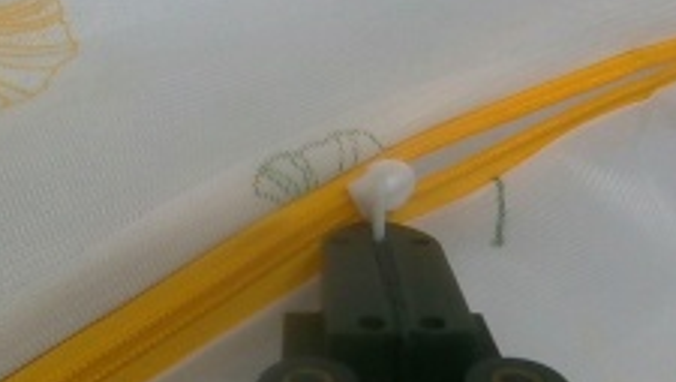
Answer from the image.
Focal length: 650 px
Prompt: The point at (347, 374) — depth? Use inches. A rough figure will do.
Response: About 3 in.

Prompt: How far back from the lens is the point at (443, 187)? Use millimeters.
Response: About 144 mm.

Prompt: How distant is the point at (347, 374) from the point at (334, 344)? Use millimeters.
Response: About 7 mm.

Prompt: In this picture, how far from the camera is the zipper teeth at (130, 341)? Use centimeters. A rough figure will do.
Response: About 10 cm.

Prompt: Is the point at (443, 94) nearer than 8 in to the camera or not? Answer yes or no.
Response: Yes.

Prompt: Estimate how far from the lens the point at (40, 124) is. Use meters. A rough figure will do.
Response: About 0.11 m.

